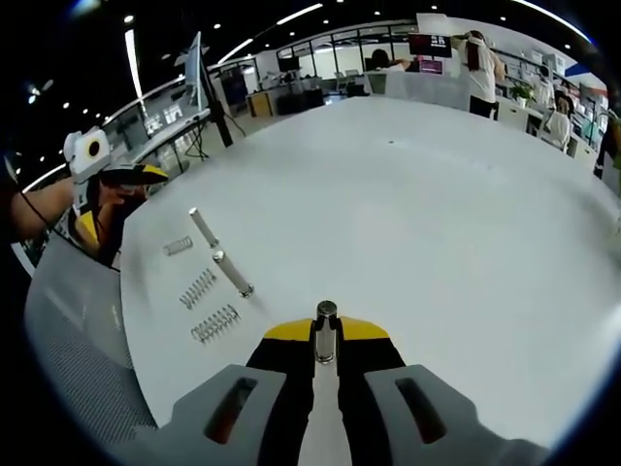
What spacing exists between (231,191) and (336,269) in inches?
10.38

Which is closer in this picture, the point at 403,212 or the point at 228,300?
the point at 228,300

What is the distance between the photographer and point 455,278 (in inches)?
6.33

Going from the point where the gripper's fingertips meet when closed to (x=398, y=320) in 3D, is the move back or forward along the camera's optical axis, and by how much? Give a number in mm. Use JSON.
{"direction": "forward", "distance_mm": 22}

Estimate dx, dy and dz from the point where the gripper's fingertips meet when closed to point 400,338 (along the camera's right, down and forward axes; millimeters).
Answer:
(59, 23, 11)

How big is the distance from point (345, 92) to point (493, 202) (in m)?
5.164

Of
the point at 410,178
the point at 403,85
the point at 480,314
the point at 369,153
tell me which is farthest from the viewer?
the point at 403,85

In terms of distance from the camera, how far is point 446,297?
0.492 ft

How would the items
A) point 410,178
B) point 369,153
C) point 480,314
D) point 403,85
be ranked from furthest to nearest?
point 403,85
point 369,153
point 410,178
point 480,314

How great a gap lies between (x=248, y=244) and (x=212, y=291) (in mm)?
74

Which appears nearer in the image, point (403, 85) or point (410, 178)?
point (410, 178)

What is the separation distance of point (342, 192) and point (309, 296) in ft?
0.533

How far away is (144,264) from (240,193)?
0.218 meters

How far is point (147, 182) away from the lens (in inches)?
9.25

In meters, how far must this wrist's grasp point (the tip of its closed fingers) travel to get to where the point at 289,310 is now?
0.056

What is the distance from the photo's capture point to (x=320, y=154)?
0.402 m

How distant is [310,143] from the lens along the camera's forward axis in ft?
1.513

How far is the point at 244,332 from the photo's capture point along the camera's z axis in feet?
0.525

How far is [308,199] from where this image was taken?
29.0cm

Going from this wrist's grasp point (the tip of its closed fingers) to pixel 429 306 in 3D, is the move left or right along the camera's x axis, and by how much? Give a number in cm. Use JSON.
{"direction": "right", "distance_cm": 9.0}

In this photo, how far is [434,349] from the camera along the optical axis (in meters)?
0.121

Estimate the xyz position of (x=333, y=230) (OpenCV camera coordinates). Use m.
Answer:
(0.016, 0.000, 0.235)

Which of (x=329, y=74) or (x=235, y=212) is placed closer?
(x=235, y=212)

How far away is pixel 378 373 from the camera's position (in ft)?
0.183

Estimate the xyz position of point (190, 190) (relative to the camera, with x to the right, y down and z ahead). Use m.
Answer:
(-0.302, -0.093, 0.411)

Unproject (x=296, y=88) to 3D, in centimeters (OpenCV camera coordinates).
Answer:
(-56.3, -350.4, 422.3)

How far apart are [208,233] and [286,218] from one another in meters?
0.105
